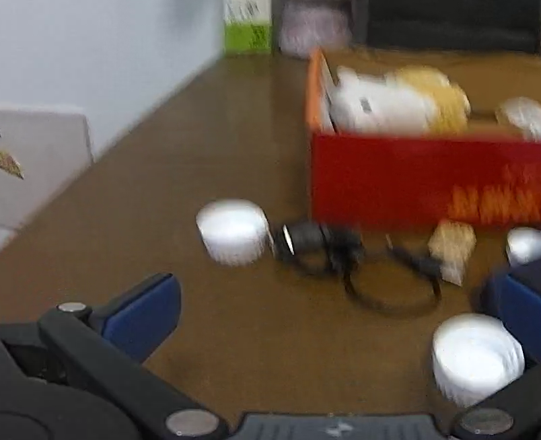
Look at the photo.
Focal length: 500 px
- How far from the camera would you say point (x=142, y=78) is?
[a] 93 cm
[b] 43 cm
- a
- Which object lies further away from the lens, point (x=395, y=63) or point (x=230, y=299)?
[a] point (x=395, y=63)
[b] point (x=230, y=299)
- a
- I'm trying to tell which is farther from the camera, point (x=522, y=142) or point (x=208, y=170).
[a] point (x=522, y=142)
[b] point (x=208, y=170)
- b
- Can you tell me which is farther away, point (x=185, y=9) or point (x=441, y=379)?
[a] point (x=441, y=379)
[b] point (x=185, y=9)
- b
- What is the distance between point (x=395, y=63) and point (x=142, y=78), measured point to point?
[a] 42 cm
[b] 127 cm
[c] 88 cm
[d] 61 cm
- d
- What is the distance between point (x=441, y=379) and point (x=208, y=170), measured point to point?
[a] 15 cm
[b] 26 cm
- b
